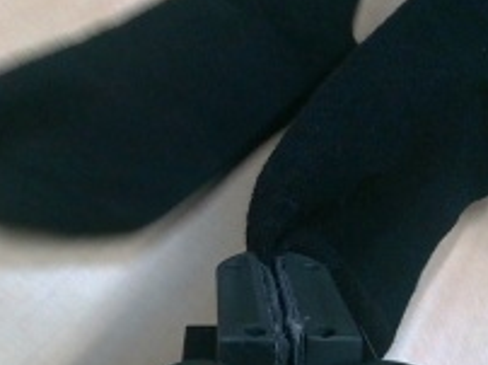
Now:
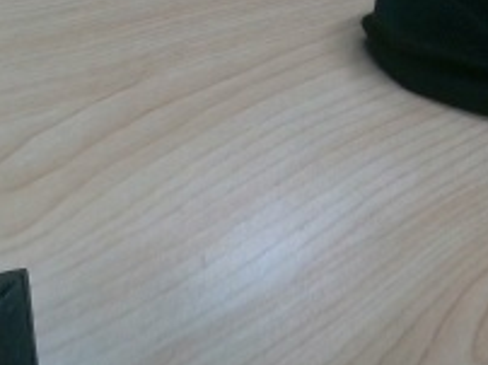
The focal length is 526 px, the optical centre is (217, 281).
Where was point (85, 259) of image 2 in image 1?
out of view
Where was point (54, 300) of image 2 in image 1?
out of view
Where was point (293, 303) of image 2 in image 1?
out of view
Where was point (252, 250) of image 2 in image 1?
out of view
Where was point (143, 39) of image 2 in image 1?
out of view
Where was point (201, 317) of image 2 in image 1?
out of view
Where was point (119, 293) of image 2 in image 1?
out of view
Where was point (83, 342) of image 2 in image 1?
out of view
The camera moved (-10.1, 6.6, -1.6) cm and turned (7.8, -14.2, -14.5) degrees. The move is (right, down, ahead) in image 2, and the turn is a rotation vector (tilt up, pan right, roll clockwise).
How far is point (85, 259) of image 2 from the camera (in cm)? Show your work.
In image 1: out of view, so can't triangulate
Depth: about 13.7 cm
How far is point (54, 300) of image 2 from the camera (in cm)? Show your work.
In image 1: out of view, so can't triangulate
Depth: about 12.9 cm
